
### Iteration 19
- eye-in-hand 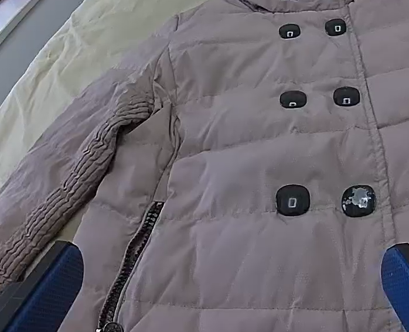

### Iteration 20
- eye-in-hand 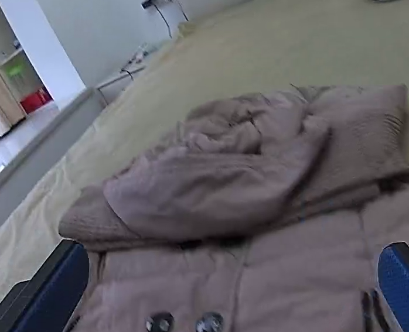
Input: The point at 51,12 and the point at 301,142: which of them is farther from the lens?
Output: The point at 51,12
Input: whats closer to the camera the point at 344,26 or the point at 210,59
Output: The point at 344,26
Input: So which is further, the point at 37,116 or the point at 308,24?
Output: The point at 37,116
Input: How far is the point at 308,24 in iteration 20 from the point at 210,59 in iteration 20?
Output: 32.9cm
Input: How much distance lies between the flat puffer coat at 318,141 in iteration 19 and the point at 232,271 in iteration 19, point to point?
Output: 13.9cm
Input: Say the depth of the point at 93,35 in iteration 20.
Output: 217.1cm
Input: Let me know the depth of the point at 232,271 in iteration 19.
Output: 25.6cm
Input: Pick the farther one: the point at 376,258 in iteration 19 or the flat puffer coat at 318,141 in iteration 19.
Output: The flat puffer coat at 318,141 in iteration 19
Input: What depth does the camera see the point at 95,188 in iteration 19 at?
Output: 38.2cm
